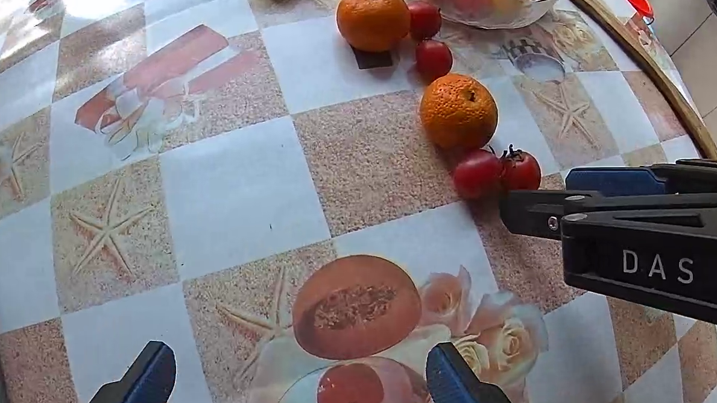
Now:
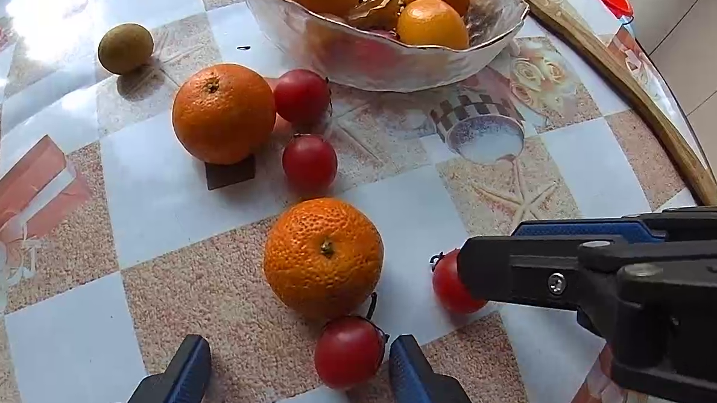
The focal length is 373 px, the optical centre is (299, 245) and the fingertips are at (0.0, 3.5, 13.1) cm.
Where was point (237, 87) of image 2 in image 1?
out of view
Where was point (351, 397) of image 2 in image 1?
[473, 213]
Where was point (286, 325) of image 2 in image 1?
[425, 157]
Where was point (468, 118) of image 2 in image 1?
[527, 53]
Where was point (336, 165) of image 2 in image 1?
[451, 63]
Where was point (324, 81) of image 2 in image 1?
[438, 11]
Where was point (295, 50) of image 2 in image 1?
out of view
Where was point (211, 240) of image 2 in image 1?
[366, 99]
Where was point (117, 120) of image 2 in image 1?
[274, 19]
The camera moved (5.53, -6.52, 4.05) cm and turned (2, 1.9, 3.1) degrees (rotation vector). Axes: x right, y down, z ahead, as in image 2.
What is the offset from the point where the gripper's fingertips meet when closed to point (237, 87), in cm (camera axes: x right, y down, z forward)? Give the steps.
Same point in image 1: out of view, so can't triangulate
Depth by eye ≈ 11.6 cm
Right of the camera ≈ -2.1 cm
Down from the camera ≈ -5.3 cm
Offset = (right, down, depth) − fingertips = (-2.1, -5.3, 11.6) − (0.0, 3.5, 13.1) = (-2.1, -8.8, -1.5) cm
Would closing now pinch that exact spot? no
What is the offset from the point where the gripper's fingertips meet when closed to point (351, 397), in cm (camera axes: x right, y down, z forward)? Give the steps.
Same point in image 1: (473, 213)
Lens distortion: too large to triangulate
Depth by eye ≈ 11.9 cm
Right of the camera ≈ 1.8 cm
Down from the camera ≈ 5.2 cm
Offset = (right, down, depth) − fingertips = (1.8, 5.2, 11.9) − (0.0, 3.5, 13.1) = (1.8, 1.7, -1.2) cm
Would closing now pinch that exact spot? maybe
